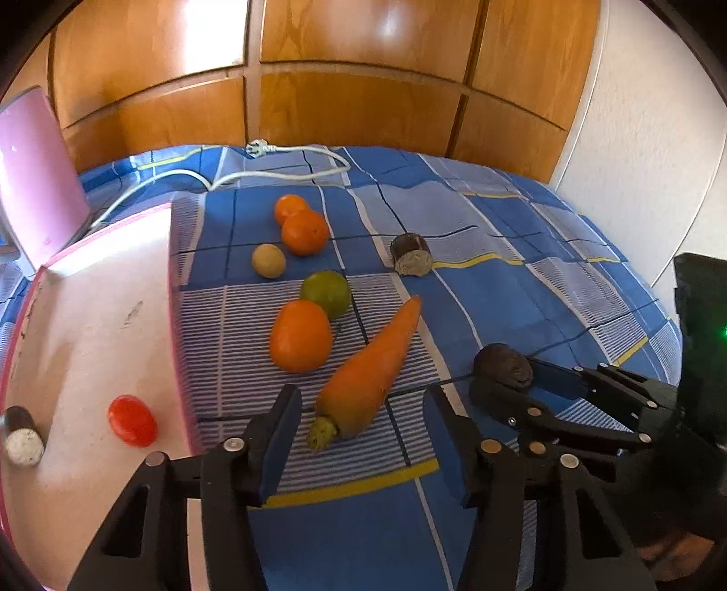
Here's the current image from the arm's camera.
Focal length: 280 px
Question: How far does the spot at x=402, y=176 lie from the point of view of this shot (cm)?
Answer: 35.9 centimeters.

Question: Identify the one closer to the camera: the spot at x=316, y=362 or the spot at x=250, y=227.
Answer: The spot at x=316, y=362.

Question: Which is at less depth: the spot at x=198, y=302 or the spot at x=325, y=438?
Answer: The spot at x=325, y=438.

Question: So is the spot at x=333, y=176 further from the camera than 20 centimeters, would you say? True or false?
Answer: True.

